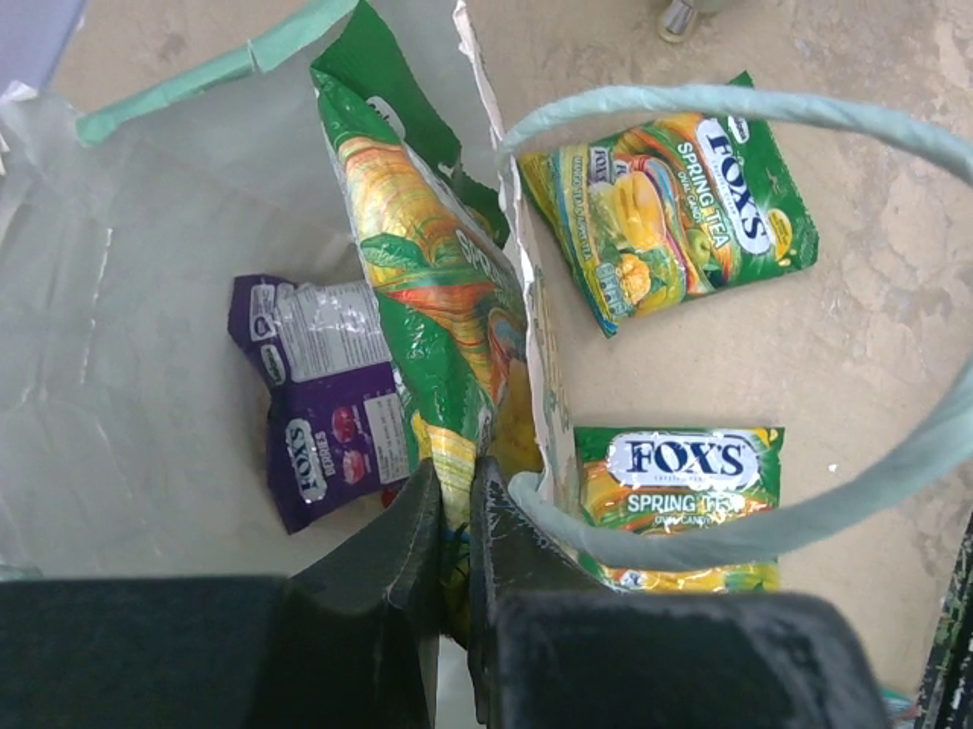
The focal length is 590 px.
Compute the lateral displacement of the purple candy packet near column 312, row 340 from the center of the fingertips.
A: right by 3.5 in
B: left by 3.5 in
B
